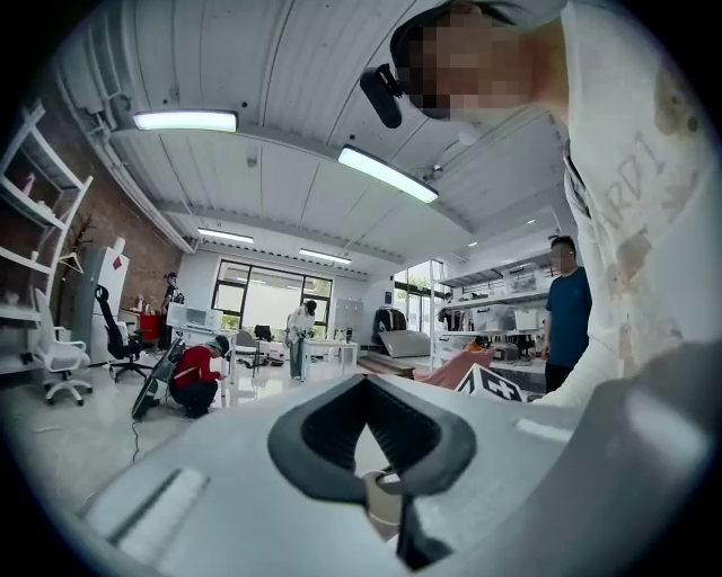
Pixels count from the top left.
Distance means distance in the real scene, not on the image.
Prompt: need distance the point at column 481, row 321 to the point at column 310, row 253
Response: Approx. 10.7 ft.

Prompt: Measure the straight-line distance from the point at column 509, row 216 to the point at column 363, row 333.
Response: Approx. 15.9 ft.

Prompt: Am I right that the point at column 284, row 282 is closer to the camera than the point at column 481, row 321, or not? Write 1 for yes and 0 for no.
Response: 0

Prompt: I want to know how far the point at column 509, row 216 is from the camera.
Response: Approx. 6.6 ft.

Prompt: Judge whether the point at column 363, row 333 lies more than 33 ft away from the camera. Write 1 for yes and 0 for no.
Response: 0

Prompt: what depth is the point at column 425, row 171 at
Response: Approx. 5.4 ft.

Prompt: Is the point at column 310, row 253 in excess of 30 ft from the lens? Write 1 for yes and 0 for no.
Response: 0

